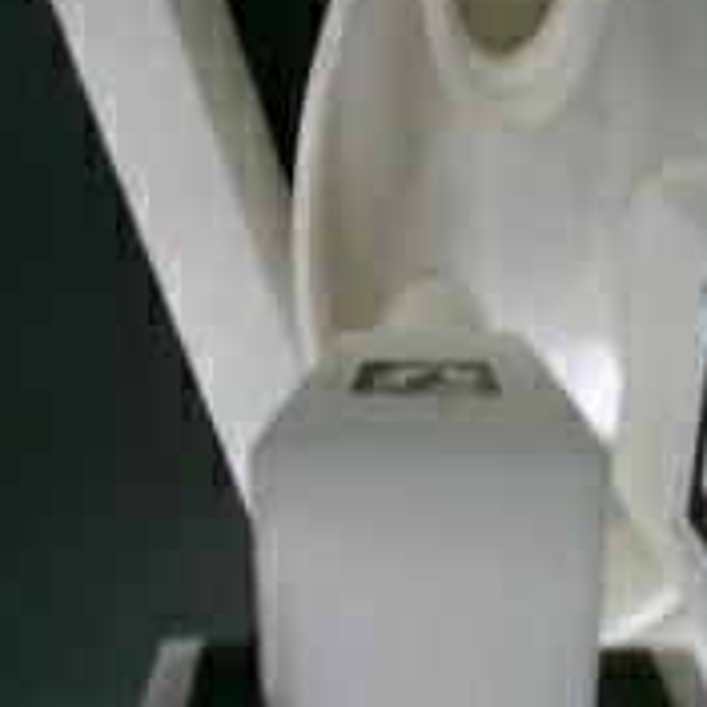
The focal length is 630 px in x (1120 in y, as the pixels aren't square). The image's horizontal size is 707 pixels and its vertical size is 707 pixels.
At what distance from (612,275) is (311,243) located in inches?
2.63

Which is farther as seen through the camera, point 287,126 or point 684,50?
point 287,126

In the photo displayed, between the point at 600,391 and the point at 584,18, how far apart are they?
0.048 metres

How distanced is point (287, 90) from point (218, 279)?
0.113 ft

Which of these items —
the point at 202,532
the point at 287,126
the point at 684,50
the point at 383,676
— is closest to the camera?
the point at 383,676

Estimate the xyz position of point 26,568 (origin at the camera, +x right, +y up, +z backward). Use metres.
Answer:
(-0.096, -0.036, -0.192)

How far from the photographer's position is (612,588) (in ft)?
0.464

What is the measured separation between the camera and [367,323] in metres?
0.144

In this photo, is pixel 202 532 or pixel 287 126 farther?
pixel 202 532

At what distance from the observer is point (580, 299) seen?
142 mm

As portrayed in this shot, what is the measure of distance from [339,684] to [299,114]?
100 mm

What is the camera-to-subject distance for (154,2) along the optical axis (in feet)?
0.405

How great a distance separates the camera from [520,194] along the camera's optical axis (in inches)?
5.49

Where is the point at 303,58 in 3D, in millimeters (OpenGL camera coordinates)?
(-12, 39, -150)

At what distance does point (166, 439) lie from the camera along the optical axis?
177 mm

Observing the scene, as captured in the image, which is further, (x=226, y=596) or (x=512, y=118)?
(x=226, y=596)

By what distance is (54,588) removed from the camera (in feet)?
0.632

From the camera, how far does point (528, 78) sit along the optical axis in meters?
0.131

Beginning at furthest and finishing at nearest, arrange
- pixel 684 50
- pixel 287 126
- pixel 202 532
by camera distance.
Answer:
pixel 202 532
pixel 287 126
pixel 684 50

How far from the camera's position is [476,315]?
14.4 centimetres

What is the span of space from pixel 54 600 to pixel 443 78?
144mm

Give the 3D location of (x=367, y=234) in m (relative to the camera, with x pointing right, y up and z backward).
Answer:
(0.003, 0.015, -0.140)

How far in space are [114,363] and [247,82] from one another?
6.1cm
